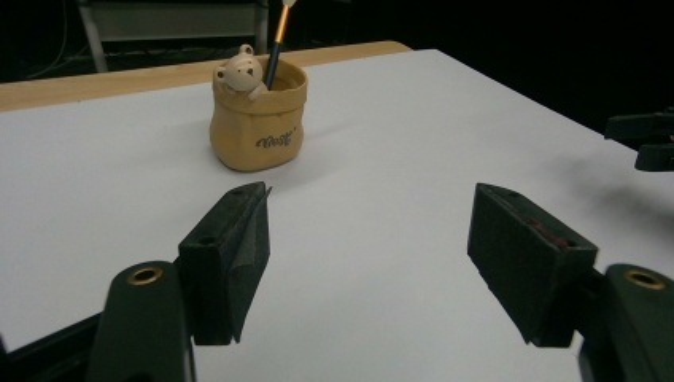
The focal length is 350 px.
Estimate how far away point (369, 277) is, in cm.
25.1
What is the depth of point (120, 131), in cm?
32.2
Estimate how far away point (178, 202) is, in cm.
27.0
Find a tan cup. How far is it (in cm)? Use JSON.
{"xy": [256, 126], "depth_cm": 28.1}
